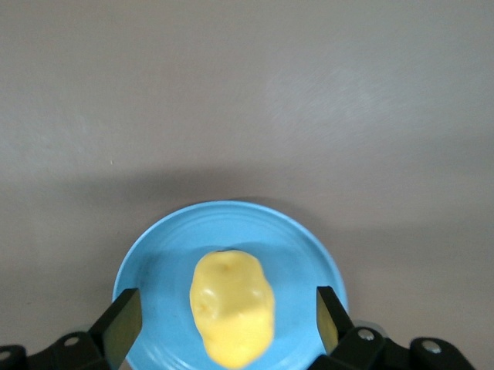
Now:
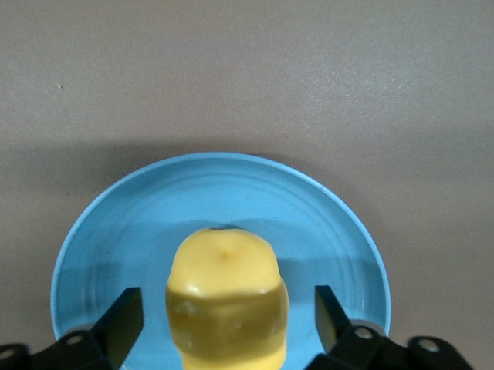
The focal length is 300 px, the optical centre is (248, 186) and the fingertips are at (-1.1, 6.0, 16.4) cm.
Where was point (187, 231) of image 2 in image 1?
[202, 253]
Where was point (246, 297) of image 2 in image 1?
[243, 295]
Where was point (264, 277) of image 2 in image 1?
[255, 282]
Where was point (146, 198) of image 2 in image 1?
[172, 232]
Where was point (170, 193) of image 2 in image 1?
[189, 228]
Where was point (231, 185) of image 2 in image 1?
[230, 220]
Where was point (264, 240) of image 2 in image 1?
[254, 257]
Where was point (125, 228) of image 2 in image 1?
[159, 253]
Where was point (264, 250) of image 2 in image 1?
[254, 264]
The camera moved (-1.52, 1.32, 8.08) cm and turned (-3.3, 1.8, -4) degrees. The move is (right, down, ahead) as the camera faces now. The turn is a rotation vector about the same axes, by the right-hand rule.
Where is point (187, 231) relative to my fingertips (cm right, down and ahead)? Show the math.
Match in image 1: (202, 253)
Lens distortion: small
Without the rotation = (202, 253) rotated by (3.3, -1.8, 4) degrees = (189, 232)
Shift in x = 189 - 187 = 2 px, too small to triangulate
Depth ≈ 17.7 cm
Right of the camera = (x - centre x) * depth / focal length = (187 - 248) * 17.7 / 300 = -3.6 cm
Down from the camera = (y - centre y) * depth / focal length = (231 - 186) * 17.7 / 300 = 2.7 cm
Offset = (right, down, depth) - fingertips = (-3.6, 2.7, 17.7) - (-1.1, 6.0, 16.4) = (-2.5, -3.3, 1.3) cm
Between the fingers? no
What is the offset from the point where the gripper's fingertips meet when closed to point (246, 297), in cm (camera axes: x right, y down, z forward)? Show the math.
Match in image 1: (243, 295)
Lens distortion: small
Without the rotation = (243, 295) rotated by (3.3, -1.8, 4) degrees = (227, 275)
Shift in y = 275 - 297 = -22 px
Pixels from centre = 275 - 186 = 89 px
Depth = (focal length * move down - pixels from centre * move ahead) / shift = (300 * 1.32 - 89 * 8.08) / (-22) = (396 - 719.12) / (-22) = -323.12 / (-22) = 14.7 cm
Right of the camera = (x - centre x) * depth / focal length = (246 - 248) * 14.7 / 300 = -0.1 cm
Down from the camera = (y - centre y) * depth / focal length = (297 - 186) * 14.7 / 300 = 5.4 cm
Offset = (right, down, depth) - fingertips = (-0.1, 5.4, 14.7) - (-1.1, 6.0, 16.4) = (1.0, -0.6, -1.7) cm
Between the fingers? yes
